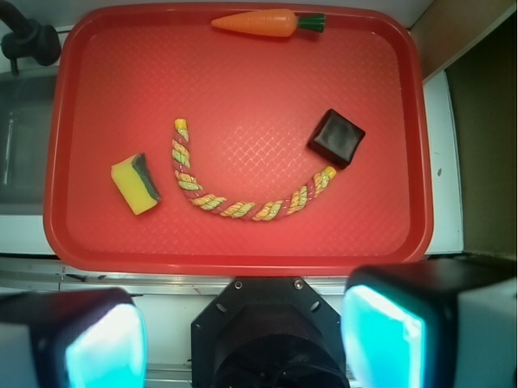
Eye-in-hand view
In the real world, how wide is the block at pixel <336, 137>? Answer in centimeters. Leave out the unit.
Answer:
4.7
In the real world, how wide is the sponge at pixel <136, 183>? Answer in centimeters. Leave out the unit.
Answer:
3.1
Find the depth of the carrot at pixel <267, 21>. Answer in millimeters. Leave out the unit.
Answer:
293
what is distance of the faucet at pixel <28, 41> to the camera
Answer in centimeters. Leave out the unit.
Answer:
27.6
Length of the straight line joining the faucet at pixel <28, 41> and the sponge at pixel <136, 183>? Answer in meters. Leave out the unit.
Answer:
0.223
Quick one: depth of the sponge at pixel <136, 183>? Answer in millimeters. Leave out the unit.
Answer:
253
